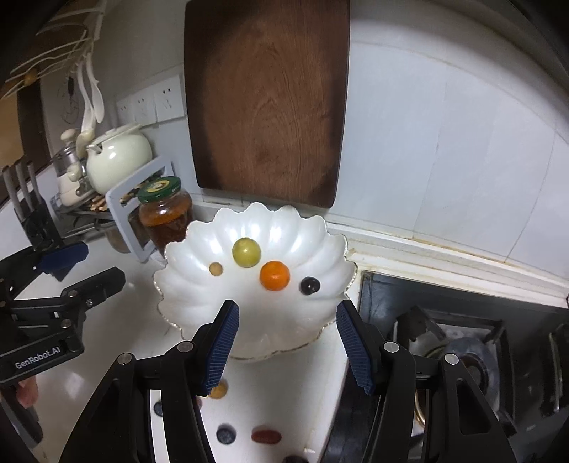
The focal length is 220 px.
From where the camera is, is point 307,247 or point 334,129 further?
point 307,247

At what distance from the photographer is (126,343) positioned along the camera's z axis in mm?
249

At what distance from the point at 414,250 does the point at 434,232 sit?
0.169ft

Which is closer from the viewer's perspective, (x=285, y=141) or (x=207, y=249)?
(x=285, y=141)

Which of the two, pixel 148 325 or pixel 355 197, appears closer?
pixel 148 325

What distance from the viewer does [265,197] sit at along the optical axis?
0.41 metres

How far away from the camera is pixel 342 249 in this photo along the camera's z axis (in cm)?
32.1

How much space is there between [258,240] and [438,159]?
0.34m

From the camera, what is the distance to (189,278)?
323mm

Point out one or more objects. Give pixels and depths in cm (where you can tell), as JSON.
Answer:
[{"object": "green fruit", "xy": [245, 252], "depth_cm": 34.4}, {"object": "white scalloped dish", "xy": [199, 295], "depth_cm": 31.4}, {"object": "dark berry", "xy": [310, 285], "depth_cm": 30.9}, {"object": "gas stove", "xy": [462, 356]}, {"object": "red fruit", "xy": [266, 436]}, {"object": "green-lidded jar", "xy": [164, 210], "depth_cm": 31.4}]

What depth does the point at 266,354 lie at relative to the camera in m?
0.20

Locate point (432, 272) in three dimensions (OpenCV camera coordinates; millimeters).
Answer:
(280, 53, 355)

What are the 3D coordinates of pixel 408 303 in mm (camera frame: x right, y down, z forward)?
(194, 94, 303)

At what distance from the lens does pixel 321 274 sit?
13.29 inches

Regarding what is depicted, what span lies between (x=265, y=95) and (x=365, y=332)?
31.1 centimetres

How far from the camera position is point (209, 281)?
340 mm

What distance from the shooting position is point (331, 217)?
39.3 cm

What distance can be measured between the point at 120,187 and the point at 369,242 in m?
0.46
